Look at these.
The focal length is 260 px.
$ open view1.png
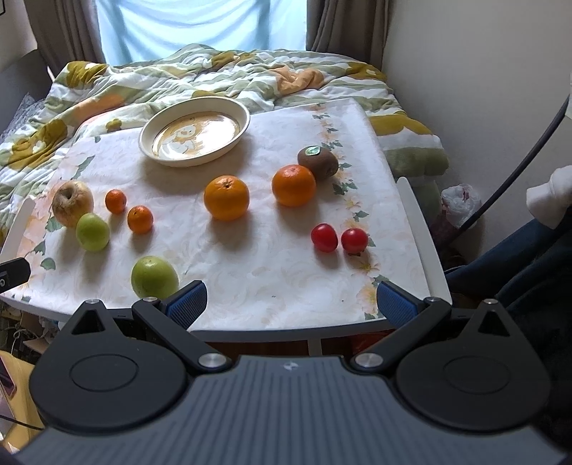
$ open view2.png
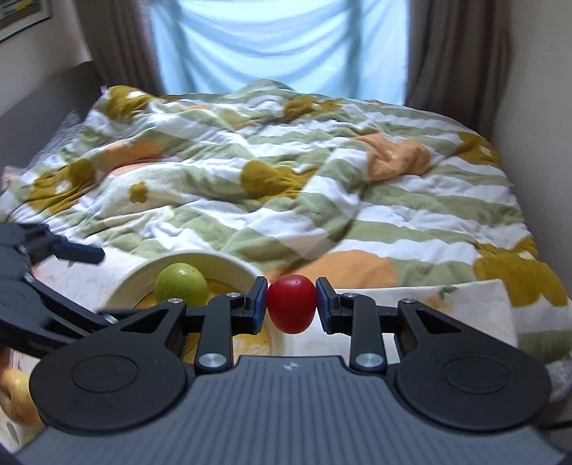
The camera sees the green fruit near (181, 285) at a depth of 0.204 meters.
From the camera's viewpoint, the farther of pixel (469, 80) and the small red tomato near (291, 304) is pixel (469, 80).
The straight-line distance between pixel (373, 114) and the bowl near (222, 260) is 0.819 meters.
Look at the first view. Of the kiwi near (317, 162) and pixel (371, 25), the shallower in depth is the kiwi near (317, 162).
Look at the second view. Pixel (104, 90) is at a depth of 1.154 meters.
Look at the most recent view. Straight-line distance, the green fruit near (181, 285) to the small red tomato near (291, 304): 0.122 meters.
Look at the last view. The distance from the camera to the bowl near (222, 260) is 0.243 meters.
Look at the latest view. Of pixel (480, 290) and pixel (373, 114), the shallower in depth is pixel (480, 290).
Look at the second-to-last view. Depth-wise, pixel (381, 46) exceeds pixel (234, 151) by 0.741 meters.
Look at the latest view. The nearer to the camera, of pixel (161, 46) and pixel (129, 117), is pixel (129, 117).
